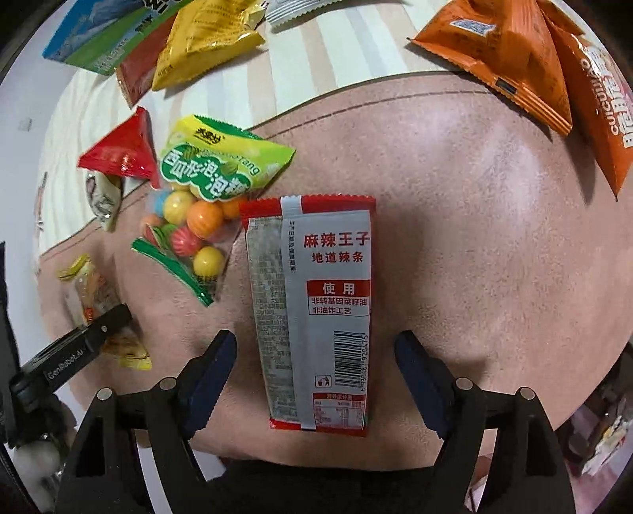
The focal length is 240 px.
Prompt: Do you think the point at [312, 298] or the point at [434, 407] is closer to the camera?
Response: point at [434, 407]

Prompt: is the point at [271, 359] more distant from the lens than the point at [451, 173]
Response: Yes

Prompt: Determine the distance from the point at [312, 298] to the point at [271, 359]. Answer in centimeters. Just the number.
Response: 4.0

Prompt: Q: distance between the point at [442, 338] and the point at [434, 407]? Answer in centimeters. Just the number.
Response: 4.0

